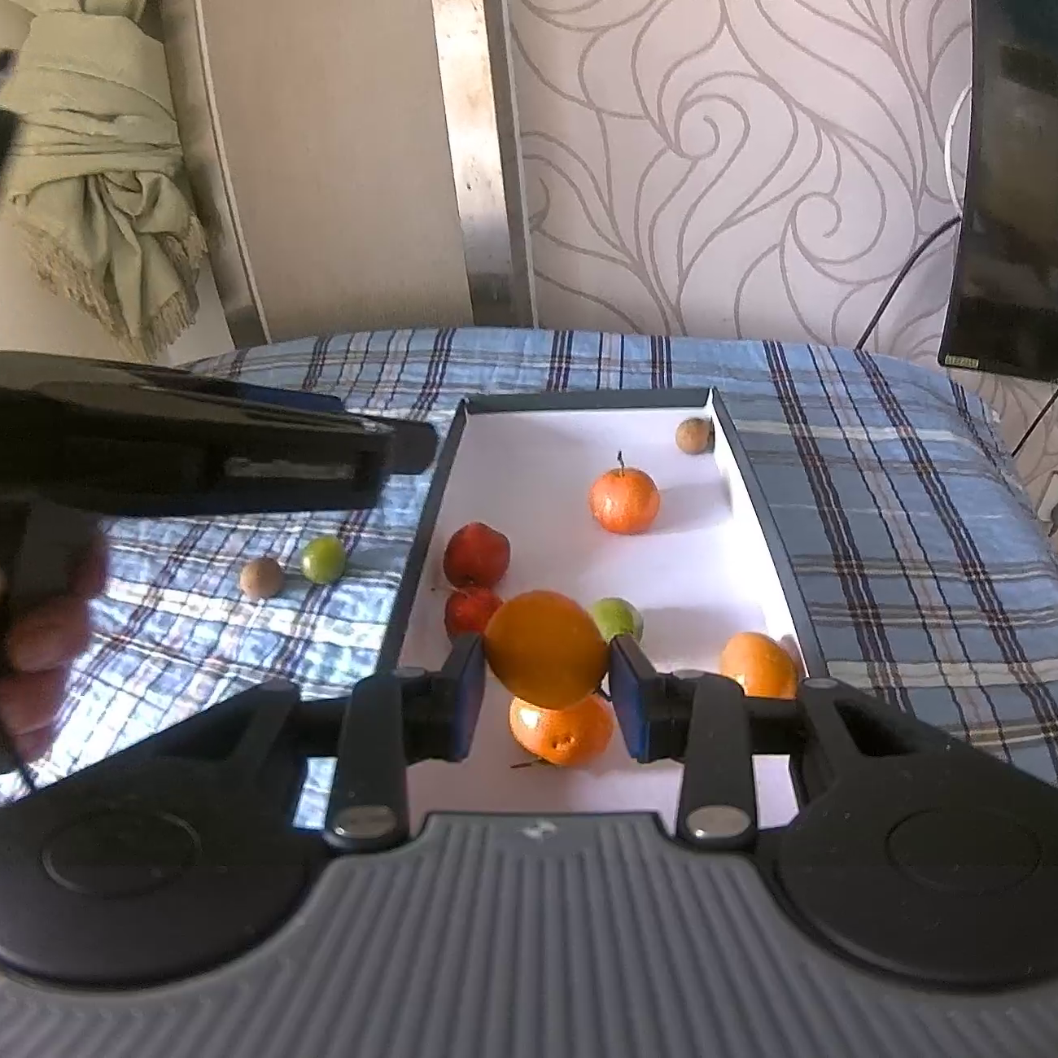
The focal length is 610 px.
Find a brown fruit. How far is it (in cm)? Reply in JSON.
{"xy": [693, 435], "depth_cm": 38.4}
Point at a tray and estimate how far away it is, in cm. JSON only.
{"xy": [706, 574], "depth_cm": 30.5}
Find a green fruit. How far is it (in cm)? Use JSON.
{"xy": [322, 556], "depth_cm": 31.7}
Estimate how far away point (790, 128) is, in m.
0.482
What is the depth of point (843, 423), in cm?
41.0
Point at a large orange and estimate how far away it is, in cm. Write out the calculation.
Location: (544, 648)
Edges: (505, 602), (586, 696)
Size in pixels = √((586 - 505)² + (696 - 602)²) = 124 px
Actual size ≈ 2.8 cm
Depth = focal length · actual size / size in pixels = 610 · 2.8 / 124 = 13.8 cm
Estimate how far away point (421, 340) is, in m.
0.532
